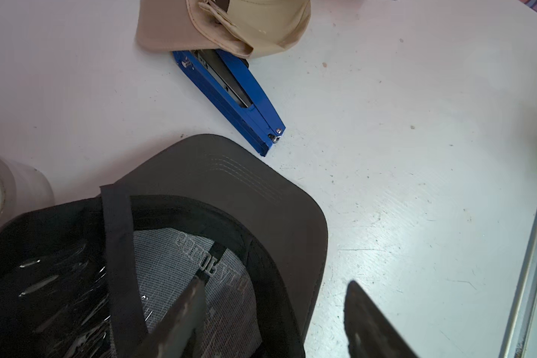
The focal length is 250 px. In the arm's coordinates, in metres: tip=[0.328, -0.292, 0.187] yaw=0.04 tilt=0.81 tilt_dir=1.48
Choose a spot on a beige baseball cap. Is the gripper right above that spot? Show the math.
Beige baseball cap: at (183, 21)
Where the gripper would land: (250, 265)
Gap right in the image ~ -0.079 m
Gap up in the image ~ 0.231 m
Image right, in the arm's axes = (cos(yaw), sin(yaw)) = (cos(0.04), sin(0.04)) = (0.999, 0.040)
Image up, in the arm's axes = (-sin(yaw), cos(yaw)) = (-0.040, 0.999)
Move = gap right * image right + gap up * image up = -0.079 * (0.999, 0.040) + 0.231 * (-0.040, 0.999) = (-0.088, 0.228) m
Goal = tip + move = (0.328, -0.292) + (-0.088, 0.228) = (0.240, -0.064) m
Length of the move = sqrt((-0.088)**2 + 0.228**2) = 0.244 m
Lined up (within 0.02 m)? 0.244 >= 0.02, so no
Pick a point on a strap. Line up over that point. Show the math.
Strap: at (125, 304)
Where the gripper would land: (250, 265)
Gap right in the image ~ -0.081 m
Gap up in the image ~ -0.017 m
Image right, in the arm's axes = (cos(yaw), sin(yaw)) = (cos(0.04), sin(0.04)) = (0.999, 0.040)
Image up, in the arm's axes = (-sin(yaw), cos(yaw)) = (-0.040, 0.999)
Move = gap right * image right + gap up * image up = -0.081 * (0.999, 0.040) + (-0.017) * (-0.040, 0.999) = (-0.080, -0.020) m
Goal = tip + move = (0.328, -0.292) + (-0.080, -0.020) = (0.248, -0.312) m
Length of the move = sqrt((-0.080)**2 + (-0.020)**2) = 0.082 m
Lined up before the move (within 0.02 m)? 0.082 >= 0.02, so no
